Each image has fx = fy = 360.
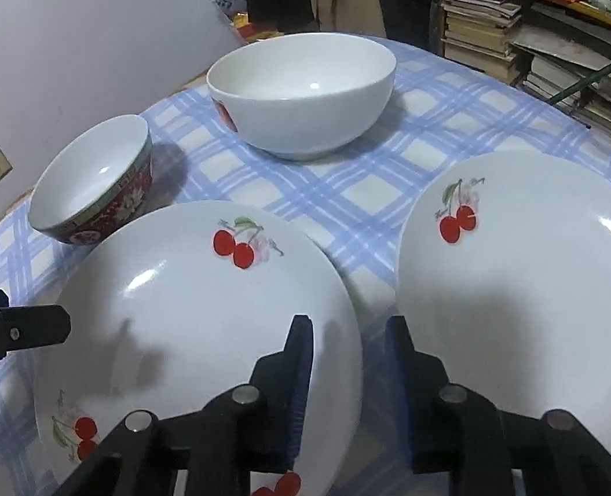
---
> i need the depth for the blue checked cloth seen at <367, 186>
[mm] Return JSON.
{"value_mm": 227}
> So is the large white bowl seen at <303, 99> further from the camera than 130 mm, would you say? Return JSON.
{"value": true}
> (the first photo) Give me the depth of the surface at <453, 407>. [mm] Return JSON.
{"value_mm": 68}
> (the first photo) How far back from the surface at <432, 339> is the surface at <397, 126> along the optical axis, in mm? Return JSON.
{"value_mm": 112}
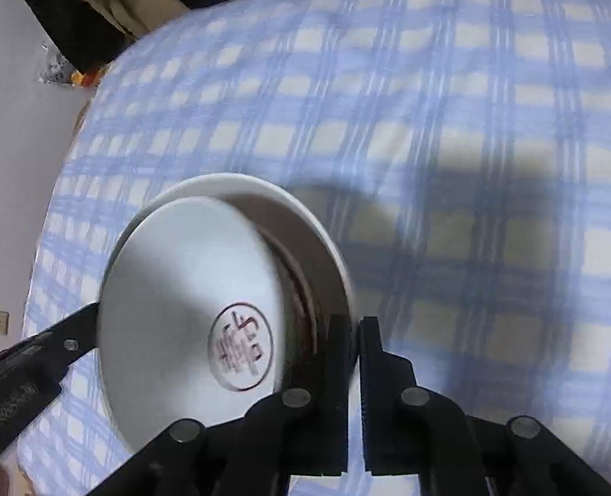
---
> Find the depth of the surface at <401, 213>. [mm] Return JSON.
{"value_mm": 222}
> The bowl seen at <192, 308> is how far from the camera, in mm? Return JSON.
{"value_mm": 160}
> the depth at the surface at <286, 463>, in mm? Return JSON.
{"value_mm": 66}
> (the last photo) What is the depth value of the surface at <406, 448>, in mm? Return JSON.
{"value_mm": 67}
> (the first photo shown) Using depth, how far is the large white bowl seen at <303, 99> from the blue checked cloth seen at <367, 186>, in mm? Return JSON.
{"value_mm": 71}
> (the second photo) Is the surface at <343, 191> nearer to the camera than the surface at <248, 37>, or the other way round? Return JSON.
{"value": "surface at <343, 191>"}
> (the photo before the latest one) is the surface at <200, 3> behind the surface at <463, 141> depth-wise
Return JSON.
{"value": true}
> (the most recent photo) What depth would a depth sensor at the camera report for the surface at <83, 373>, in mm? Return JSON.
{"value_mm": 337}
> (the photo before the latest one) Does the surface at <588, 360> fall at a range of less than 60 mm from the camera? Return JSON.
{"value": false}
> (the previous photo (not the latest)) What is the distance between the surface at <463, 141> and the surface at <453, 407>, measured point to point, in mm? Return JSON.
{"value_mm": 221}
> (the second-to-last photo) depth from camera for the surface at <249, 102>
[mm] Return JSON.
{"value_mm": 196}
